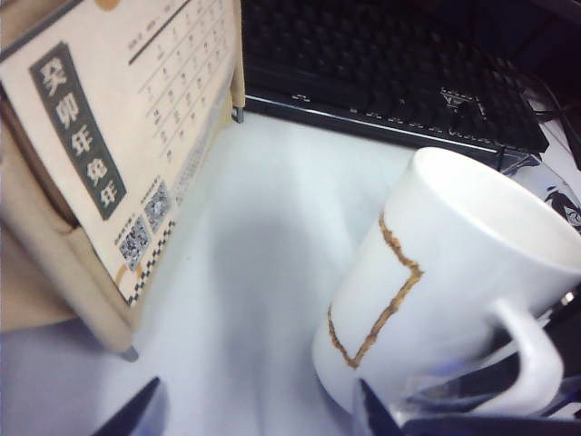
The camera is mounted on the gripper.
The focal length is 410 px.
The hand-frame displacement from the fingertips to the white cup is 6.0 cm right, 0.7 cm up and 4.2 cm forward.
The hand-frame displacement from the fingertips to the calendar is 5.3 cm left, 5.1 cm up and 7.8 cm forward.
